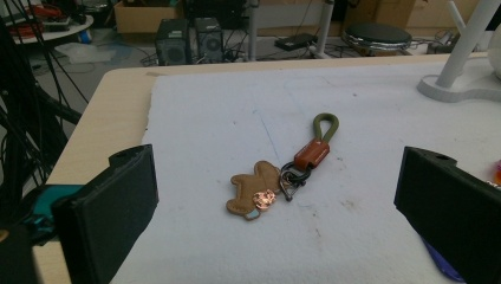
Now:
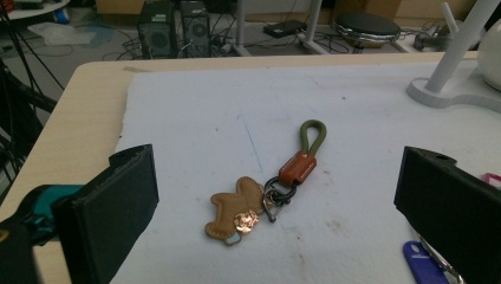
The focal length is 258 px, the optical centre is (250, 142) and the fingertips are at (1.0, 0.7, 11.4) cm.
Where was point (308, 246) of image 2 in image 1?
[324, 222]
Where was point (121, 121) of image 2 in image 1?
[146, 116]
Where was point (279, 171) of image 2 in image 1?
[294, 156]
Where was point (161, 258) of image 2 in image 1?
[186, 230]
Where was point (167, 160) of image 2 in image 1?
[189, 148]
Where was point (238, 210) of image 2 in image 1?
[256, 189]
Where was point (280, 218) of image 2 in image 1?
[296, 197]
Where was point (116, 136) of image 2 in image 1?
[142, 129]
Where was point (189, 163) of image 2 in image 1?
[210, 151]
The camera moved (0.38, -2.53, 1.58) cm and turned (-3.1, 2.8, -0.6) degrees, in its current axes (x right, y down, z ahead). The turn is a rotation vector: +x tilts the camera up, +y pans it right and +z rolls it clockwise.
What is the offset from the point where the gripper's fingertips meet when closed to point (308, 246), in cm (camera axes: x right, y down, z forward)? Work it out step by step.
In image 1: (324, 222)
Lens distortion: small
With the camera's turn undone = (324, 222) rotated by (3.1, -2.8, 0.6) degrees = (309, 207)
Shift in y = 207 - 246 = -39 px
Pixels from centre = 207 - 142 = 65 px
Depth = (focal length · move down - pixels from centre · move ahead) / shift = (258 · (-2.53) - 65 · 1.58) / (-39) = (-652.74 - 102.7) / (-39) = -755.44 / (-39) = 19.4 cm
Right of the camera = (x - centre x) · depth / focal length = (308 - 250) · 19.4 / 258 = 4.4 cm
Down from the camera = (y - centre y) · depth / focal length = (246 - 142) · 19.4 / 258 = 7.8 cm
Offset = (right, down, depth) - fingertips = (4.4, 7.8, 19.4) - (1.0, 0.7, 11.4) = (3.4, 7.1, 8.0) cm
If I closed now, would that point be between the fingertips? no
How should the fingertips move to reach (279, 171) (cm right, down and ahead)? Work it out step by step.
In image 1: (294, 156)
Lens distortion: small
With the camera's turn undone = (294, 156) rotated by (3.1, -2.8, 0.6) degrees = (281, 142)
Shift in y = 142 - 171 = -29 px
Pixels from centre = 142 - 142 = 0 px
Depth = (focal length · move down - pixels from centre · move ahead) / shift = (258 · (-2.53) - 0 · 1.58) / (-29) = (-652.74 - 0) / (-29) = -652.74 / (-29) = 22.5 cm
Right of the camera = (x - centre x) · depth / focal length = (279 - 250) · 22.5 / 258 = 2.5 cm
Down from the camera = (y - centre y) · depth / focal length = (171 - 142) · 22.5 / 258 = 2.5 cm
Offset = (right, down, depth) - fingertips = (2.5, 2.5, 22.5) - (1.0, 0.7, 11.4) = (1.5, 1.8, 11.1) cm
If I closed now, would that point be between the fingertips? no
